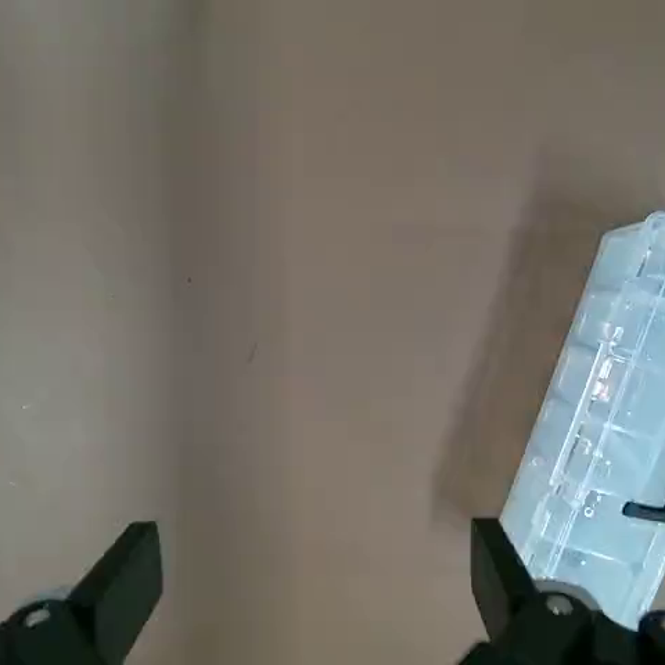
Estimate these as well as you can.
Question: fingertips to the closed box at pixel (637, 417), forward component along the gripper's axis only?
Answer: 31.4 cm

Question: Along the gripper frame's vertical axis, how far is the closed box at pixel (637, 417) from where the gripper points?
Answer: 5.6 cm down

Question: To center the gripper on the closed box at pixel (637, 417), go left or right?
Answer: right

